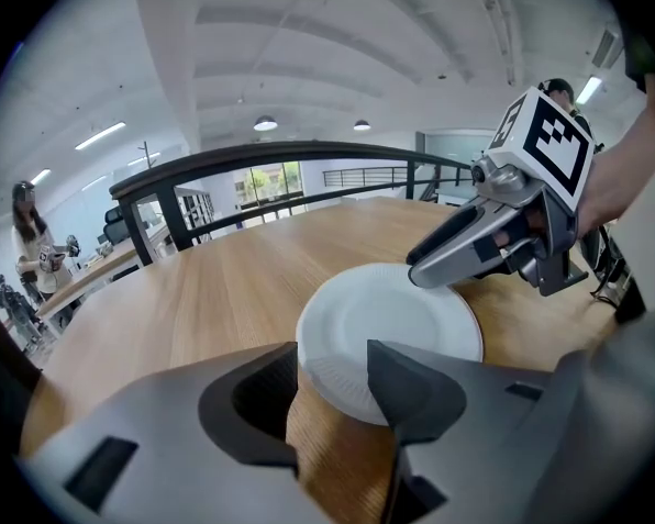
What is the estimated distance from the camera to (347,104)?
465.8 cm

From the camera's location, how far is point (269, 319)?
17.0 cm

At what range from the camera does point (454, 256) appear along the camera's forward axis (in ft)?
0.409

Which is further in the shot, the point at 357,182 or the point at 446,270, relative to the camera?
the point at 357,182

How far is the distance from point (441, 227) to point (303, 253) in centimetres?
22.0

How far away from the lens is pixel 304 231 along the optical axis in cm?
40.1

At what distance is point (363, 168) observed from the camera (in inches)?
250.73

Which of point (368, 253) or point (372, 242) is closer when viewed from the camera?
point (368, 253)

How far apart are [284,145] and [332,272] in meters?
0.573

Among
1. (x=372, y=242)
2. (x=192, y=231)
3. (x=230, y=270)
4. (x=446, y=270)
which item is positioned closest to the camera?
(x=446, y=270)

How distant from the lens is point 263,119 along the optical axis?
2907 mm

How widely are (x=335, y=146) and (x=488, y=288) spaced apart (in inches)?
30.20

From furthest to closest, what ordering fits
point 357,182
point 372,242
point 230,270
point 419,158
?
point 357,182 → point 419,158 → point 372,242 → point 230,270

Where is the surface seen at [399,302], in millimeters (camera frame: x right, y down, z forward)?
(67, 39, 147)

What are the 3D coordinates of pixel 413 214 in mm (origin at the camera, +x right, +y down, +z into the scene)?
(258, -142, 454)

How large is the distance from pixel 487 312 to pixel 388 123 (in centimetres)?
738.8

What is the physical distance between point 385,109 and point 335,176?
12.328 ft

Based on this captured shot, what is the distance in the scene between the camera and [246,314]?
17.8 cm

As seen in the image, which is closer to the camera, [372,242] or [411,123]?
[372,242]

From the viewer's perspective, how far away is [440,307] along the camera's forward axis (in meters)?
0.131

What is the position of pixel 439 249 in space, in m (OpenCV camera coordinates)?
(0.106, -0.011, 0.140)

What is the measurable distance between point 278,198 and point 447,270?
27.986ft

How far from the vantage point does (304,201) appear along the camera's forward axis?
2.341ft
